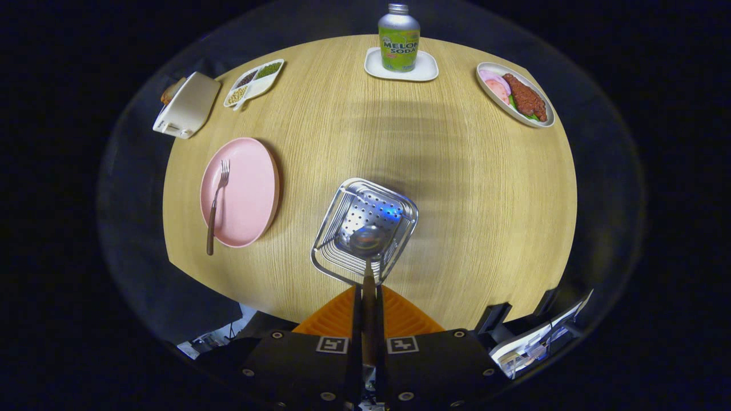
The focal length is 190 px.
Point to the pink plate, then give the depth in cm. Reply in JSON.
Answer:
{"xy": [245, 194], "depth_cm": 27.7}

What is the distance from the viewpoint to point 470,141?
0.773ft

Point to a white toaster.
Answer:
(187, 105)

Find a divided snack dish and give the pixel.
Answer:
(254, 81)

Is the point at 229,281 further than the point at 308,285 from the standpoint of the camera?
Yes

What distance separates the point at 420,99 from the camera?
0.242 meters

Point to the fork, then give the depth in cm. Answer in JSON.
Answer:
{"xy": [216, 205], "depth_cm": 26.7}

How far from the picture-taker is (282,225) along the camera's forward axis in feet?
0.916

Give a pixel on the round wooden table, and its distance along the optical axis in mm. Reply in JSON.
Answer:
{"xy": [457, 200], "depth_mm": 246}

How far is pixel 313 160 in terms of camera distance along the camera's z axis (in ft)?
0.879

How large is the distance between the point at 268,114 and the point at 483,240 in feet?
1.501

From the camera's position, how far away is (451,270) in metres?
0.255

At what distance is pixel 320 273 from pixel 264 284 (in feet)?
0.442

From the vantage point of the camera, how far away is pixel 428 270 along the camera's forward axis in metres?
0.260

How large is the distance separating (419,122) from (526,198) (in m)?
0.224

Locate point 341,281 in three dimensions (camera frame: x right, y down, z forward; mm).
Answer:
(-46, 124, 275)

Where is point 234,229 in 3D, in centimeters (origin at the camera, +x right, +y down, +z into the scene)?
(-25.5, 3.5, 28.3)

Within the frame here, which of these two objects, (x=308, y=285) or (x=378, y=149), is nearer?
(x=378, y=149)

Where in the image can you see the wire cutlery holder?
(365,228)

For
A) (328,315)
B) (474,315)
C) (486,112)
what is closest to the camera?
(328,315)

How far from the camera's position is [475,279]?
0.251m

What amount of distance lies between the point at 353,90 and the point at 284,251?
336mm

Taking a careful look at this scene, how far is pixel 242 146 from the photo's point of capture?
0.260 m
